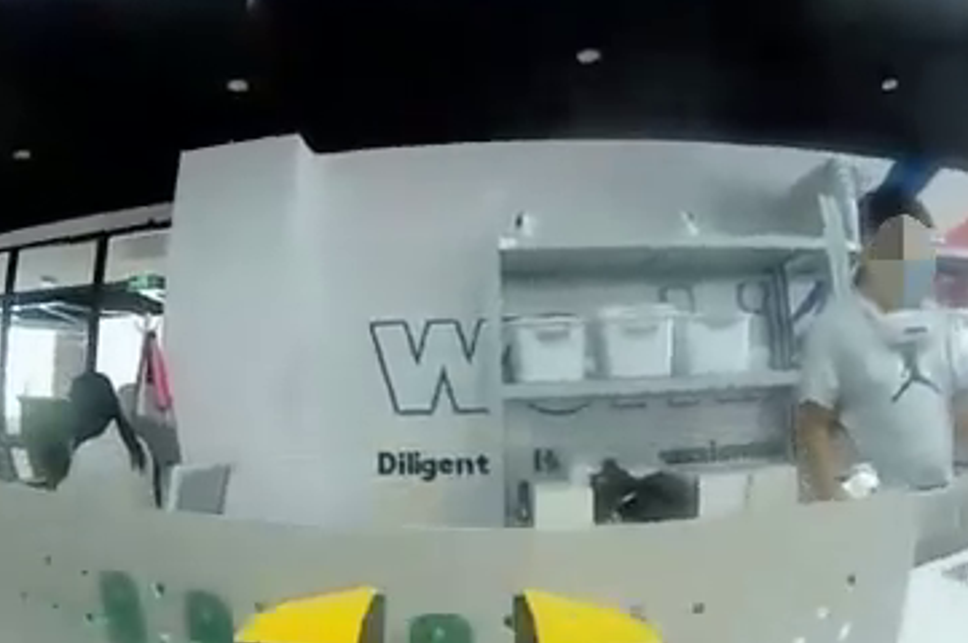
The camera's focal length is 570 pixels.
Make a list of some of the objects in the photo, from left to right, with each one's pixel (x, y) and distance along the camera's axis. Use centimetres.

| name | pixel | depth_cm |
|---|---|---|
| white storage bin | [545, 349] | 207.4 |
| grey metal shelf | [591, 389] | 205.5 |
| white storage bin | [636, 341] | 200.8 |
| white storage bin | [711, 344] | 199.7 |
| grey metal shelf | [711, 253] | 222.4 |

